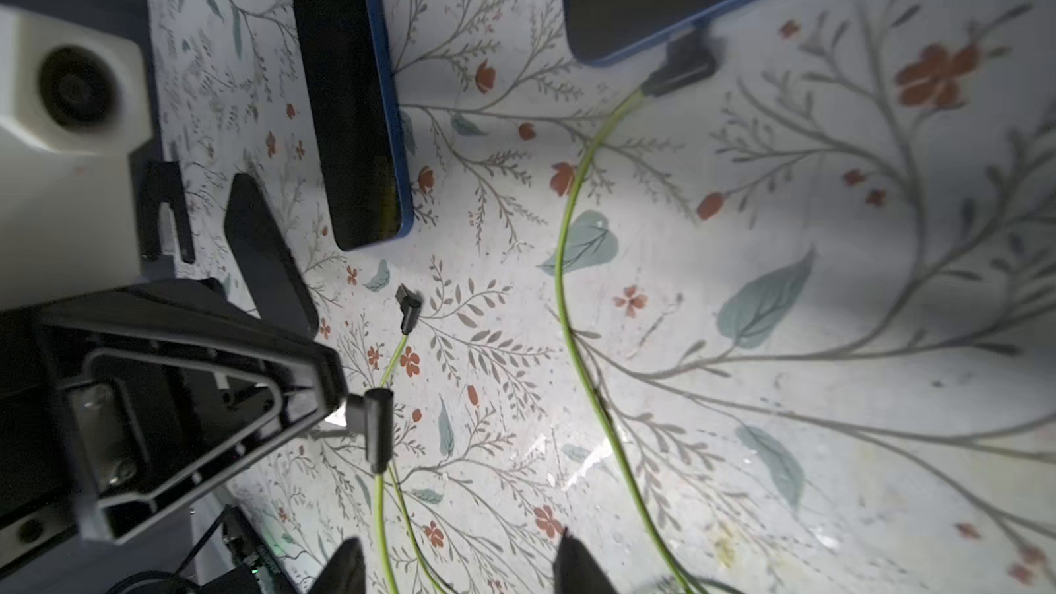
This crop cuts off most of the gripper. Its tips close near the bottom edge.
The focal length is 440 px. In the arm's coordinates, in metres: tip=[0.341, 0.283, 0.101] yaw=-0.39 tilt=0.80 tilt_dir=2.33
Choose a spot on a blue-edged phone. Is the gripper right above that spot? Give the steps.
Blue-edged phone: at (342, 34)
Where the gripper would land: (640, 432)
Gap right in the picture ≈ -0.161 m
Gap up in the picture ≈ 0.161 m
Picture right, in the arm's axes = (cos(yaw), sin(yaw)) = (cos(-0.39), sin(-0.39)) = (0.925, -0.380)
Picture up, in the arm's axes = (-sin(yaw), cos(yaw)) = (0.380, 0.925)
Move = gap right × picture right + gap up × picture up = -0.161 × (0.925, -0.380) + 0.161 × (0.380, 0.925) = (-0.088, 0.210) m
Target = tip + move = (0.341, 0.283) + (-0.088, 0.210) = (0.253, 0.493) m
Distance to move = √((-0.088)² + 0.210²) = 0.228 m
Lined up (within 0.02 m)? 0.228 ≥ 0.02, so no
